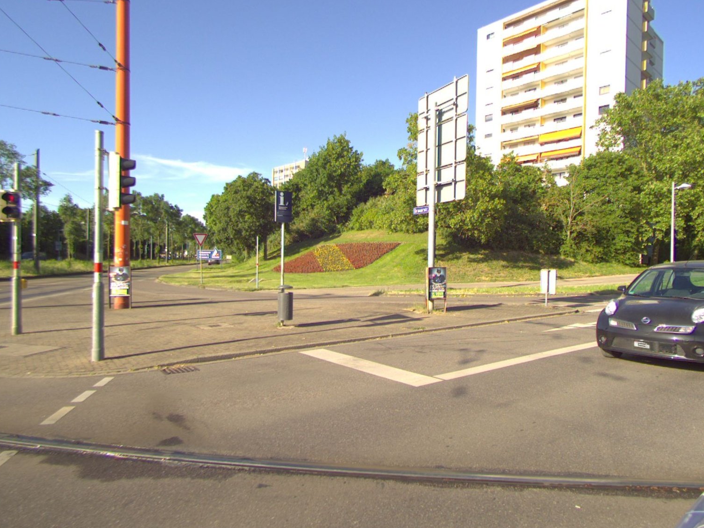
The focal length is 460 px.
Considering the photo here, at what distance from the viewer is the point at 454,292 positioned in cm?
2079

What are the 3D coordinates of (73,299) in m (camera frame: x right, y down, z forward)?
(-10.04, 1.23, 16.55)

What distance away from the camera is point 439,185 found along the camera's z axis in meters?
13.5

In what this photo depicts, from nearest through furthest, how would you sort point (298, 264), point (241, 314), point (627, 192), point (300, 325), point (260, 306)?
point (300, 325) < point (241, 314) < point (260, 306) < point (298, 264) < point (627, 192)

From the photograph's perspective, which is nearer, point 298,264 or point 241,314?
point 241,314

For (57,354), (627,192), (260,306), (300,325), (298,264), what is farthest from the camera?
(627,192)

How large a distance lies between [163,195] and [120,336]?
206 ft

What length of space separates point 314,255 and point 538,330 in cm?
3135

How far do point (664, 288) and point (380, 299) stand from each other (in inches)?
392

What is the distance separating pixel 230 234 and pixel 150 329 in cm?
3262

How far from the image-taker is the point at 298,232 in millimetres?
50827

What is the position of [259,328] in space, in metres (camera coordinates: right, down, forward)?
(-2.02, 1.35, 10.08)

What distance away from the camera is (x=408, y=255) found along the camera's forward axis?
119 ft

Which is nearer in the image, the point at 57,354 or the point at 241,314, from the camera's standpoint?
the point at 57,354

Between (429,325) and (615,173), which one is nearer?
(429,325)

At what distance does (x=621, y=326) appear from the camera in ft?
22.2

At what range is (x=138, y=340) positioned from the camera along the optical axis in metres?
8.76

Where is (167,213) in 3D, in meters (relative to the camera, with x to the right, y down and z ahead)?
(-26.08, -6.84, 64.84)

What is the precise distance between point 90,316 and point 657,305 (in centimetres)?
1269

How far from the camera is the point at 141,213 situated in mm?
56307

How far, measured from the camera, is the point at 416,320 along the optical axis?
11.2m

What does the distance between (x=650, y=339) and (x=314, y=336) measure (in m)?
5.53

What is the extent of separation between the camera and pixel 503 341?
856cm
